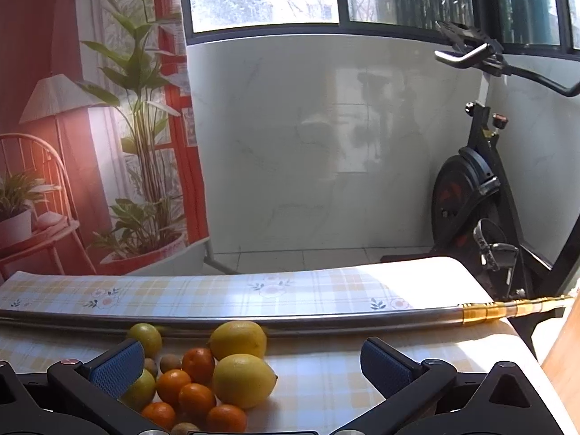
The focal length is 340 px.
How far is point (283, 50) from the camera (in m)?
1.15
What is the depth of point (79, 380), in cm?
7.8
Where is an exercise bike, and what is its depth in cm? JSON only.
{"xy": [487, 206], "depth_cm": 87.5}
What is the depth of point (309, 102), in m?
1.25
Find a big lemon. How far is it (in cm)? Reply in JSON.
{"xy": [244, 380], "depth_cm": 30.7}
